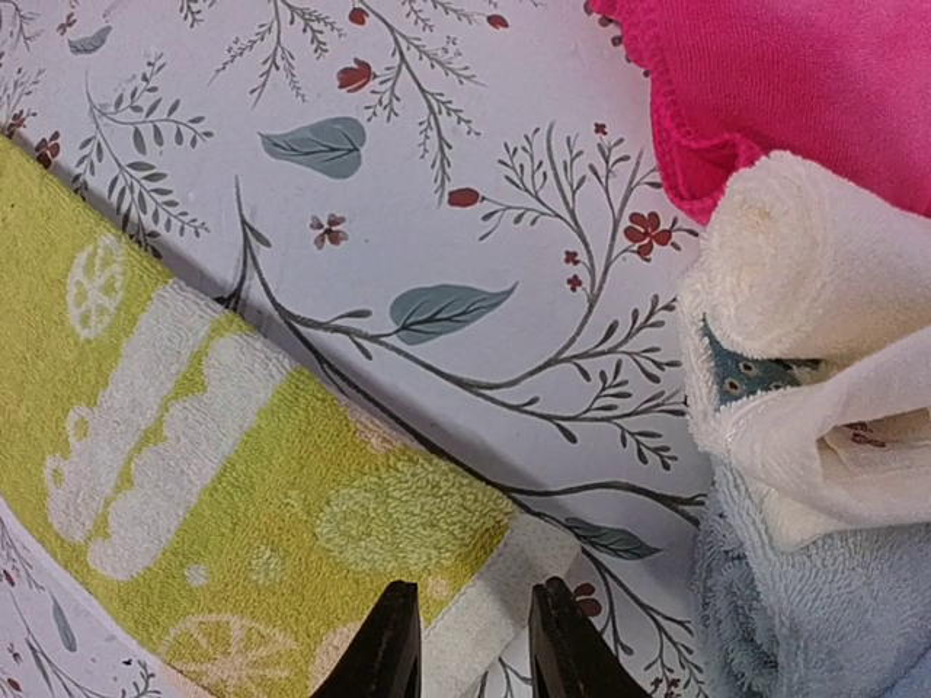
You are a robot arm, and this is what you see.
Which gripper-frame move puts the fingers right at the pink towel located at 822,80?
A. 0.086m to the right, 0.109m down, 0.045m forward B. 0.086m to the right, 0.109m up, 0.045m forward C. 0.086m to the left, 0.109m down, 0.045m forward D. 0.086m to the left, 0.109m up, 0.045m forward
B.
